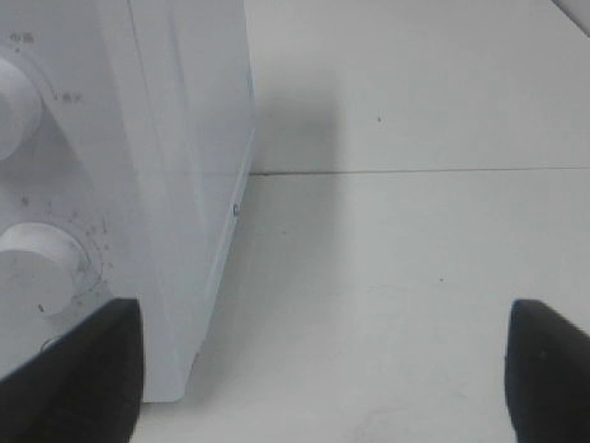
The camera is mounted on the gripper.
Which one is more distant from the lens: pixel (88,5) or pixel (416,241)?
A. pixel (416,241)
B. pixel (88,5)
Answer: A.
Please determine whether pixel (329,57) is closer to the camera than pixel (216,155).
A. Yes
B. No
Answer: B.
What's the depth of pixel (140,76) in this frame?
A. 468 mm
B. 257 mm
Answer: B.
Give the depth of pixel (547,325) relative to the camera.
A. 234 mm
B. 157 mm
C. 105 mm
D. 70 mm
Answer: C.
From the camera's point of view, is pixel (334,102) more than 310 mm away?
A. No
B. Yes
Answer: B.
